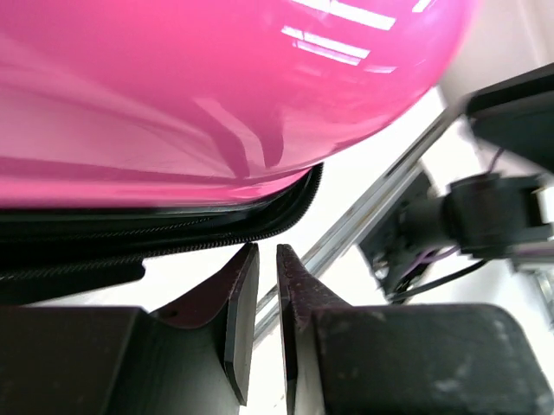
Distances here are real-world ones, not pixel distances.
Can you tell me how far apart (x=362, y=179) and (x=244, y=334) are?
0.329 metres

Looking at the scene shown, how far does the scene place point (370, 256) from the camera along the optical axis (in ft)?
1.282

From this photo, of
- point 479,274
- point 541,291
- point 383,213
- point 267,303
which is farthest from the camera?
point 541,291

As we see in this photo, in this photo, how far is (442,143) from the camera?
0.556m

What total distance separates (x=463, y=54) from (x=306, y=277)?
603mm

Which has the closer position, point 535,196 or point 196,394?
point 196,394

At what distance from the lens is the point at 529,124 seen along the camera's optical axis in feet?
0.500

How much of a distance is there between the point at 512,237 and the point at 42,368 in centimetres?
37.8

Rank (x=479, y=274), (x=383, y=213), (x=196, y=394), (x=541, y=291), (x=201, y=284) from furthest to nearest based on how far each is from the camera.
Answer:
1. (x=541, y=291)
2. (x=479, y=274)
3. (x=383, y=213)
4. (x=201, y=284)
5. (x=196, y=394)

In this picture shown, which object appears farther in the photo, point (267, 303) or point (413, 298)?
point (413, 298)

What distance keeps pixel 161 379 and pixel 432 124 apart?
59.1cm

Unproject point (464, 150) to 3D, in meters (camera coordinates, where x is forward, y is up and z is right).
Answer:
(0.603, 0.111, 0.332)

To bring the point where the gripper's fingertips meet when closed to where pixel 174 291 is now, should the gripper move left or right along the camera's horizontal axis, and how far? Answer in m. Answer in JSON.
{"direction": "left", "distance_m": 0.071}

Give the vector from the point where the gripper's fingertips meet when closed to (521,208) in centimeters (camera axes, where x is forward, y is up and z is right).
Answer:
(17.0, 2.0, 23.7)

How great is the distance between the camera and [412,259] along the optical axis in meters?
0.441

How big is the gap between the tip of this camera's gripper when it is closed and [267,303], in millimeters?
160

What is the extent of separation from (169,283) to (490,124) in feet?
0.725

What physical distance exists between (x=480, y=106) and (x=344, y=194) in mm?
224

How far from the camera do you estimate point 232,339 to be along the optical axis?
0.277ft

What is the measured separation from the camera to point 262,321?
29.1cm

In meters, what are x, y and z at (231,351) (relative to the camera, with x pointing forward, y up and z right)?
(0.083, -0.034, -0.012)

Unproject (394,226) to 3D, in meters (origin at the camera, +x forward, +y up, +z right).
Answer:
(0.426, -0.018, 0.145)

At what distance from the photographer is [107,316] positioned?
0.111 ft

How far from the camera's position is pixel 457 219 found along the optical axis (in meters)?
0.356

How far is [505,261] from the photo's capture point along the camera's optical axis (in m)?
0.648

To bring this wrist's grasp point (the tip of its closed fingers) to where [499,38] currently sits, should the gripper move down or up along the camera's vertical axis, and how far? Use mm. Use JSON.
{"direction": "up", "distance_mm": 280}

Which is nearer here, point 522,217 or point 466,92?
point 522,217
